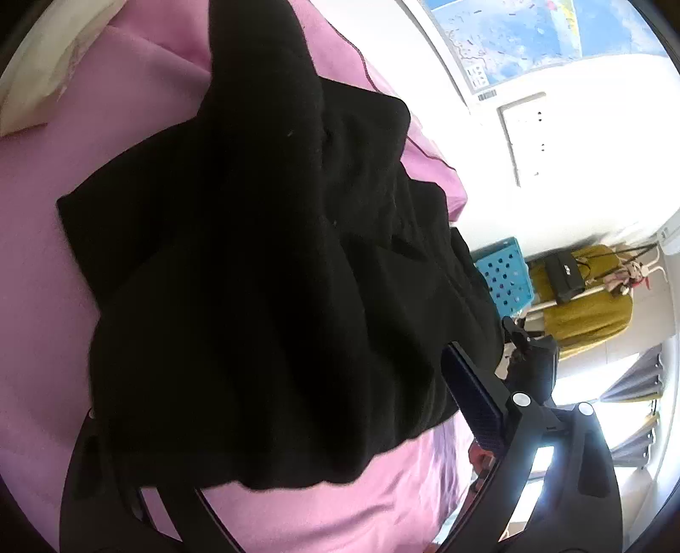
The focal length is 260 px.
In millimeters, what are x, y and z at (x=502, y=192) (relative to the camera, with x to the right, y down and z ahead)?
(348, -177, 455)

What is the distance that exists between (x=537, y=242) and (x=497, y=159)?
2.011 feet

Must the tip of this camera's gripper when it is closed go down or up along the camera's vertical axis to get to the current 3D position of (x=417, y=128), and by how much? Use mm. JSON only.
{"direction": "up", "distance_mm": 224}

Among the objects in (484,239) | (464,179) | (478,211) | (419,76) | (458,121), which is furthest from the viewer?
(484,239)

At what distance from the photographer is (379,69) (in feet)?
0.69

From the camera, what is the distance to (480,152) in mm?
344

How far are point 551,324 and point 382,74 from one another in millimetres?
1112

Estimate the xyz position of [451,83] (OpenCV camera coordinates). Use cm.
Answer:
(13.3, -22.4, 22.4)

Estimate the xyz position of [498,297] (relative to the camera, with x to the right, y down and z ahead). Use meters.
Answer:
(0.515, 0.068, 0.724)

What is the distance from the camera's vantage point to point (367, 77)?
21.3cm

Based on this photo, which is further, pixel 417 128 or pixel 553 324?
pixel 553 324

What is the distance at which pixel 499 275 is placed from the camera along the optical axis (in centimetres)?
73.1

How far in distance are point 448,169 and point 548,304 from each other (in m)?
0.91

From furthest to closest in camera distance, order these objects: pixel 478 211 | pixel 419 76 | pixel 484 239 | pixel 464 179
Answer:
pixel 484 239 > pixel 478 211 > pixel 464 179 > pixel 419 76

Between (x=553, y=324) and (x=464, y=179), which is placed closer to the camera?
(x=464, y=179)

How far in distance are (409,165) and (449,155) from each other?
0.09 m

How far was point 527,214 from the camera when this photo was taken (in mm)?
551

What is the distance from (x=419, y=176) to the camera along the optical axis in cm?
35.9

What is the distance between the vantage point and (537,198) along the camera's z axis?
47.2 centimetres

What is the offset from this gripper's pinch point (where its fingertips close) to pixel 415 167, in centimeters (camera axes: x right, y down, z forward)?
(11.2, -18.9, 21.0)

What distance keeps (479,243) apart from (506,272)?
0.13m

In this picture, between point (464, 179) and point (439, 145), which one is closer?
point (439, 145)

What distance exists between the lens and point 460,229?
62.4 centimetres

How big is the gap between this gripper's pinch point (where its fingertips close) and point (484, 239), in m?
0.74

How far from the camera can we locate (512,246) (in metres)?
0.71
